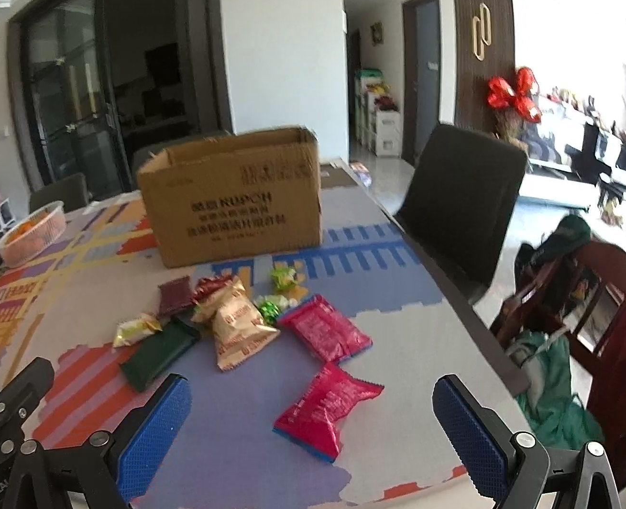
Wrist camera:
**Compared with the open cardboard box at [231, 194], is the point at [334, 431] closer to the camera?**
yes

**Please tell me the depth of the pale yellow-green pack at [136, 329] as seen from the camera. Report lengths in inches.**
10.7 inches

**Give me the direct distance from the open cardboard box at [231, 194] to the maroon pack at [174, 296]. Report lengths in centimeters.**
14.6 centimeters

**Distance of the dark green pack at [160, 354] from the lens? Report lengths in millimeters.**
257 millimeters

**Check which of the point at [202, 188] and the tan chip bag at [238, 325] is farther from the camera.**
the point at [202, 188]

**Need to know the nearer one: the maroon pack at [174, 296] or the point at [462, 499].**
the point at [462, 499]

